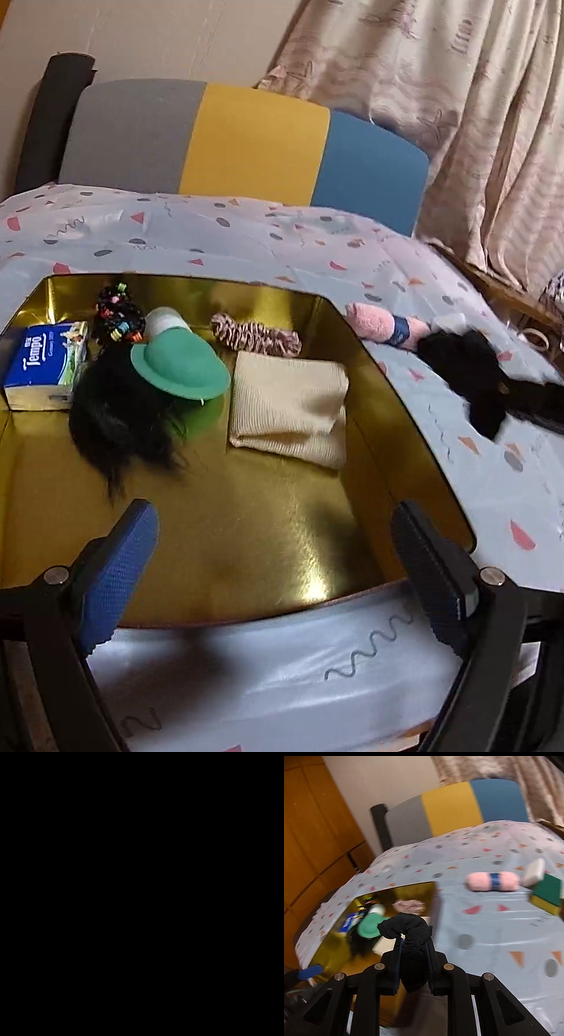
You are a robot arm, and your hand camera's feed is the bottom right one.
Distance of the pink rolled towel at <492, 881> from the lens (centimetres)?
about 26.5 cm
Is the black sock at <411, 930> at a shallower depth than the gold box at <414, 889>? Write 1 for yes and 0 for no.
1
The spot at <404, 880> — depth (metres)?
about 0.458 m
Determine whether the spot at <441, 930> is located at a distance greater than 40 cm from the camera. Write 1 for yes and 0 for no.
0
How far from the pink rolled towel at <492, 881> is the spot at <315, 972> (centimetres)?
about 39.6 cm
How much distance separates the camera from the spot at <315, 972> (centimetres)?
about 14.2 cm
